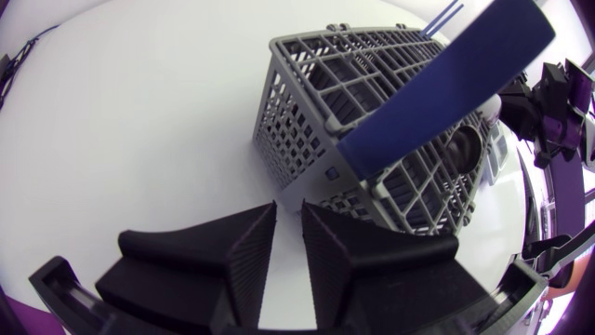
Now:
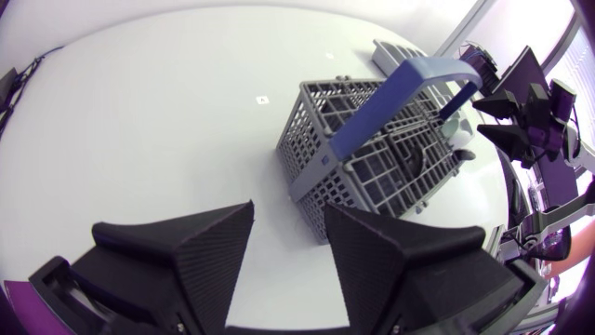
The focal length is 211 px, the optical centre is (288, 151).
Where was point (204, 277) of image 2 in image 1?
on the gripper
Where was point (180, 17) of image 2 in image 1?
out of view
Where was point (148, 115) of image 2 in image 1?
[143, 118]
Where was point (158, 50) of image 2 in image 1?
[163, 27]
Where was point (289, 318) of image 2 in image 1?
out of view
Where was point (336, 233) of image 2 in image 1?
on the gripper
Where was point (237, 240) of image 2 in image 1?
on the gripper
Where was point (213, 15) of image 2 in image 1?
out of view
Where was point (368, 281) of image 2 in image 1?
on the gripper
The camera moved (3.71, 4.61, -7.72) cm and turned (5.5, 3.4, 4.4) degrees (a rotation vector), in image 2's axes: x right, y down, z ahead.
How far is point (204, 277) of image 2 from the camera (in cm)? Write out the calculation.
Same point in image 1: it moves with the camera, so can't triangulate
Depth ≈ 5.5 cm
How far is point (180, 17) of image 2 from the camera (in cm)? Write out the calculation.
Same point in image 1: out of view, so can't triangulate
Depth ≈ 39.1 cm
